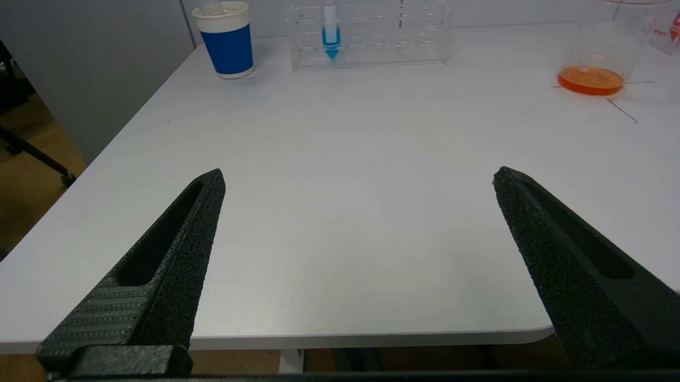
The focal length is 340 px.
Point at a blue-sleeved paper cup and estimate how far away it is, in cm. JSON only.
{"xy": [228, 39], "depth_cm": 47.6}
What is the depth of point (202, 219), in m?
0.101
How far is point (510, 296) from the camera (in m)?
0.228
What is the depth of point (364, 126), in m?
0.398
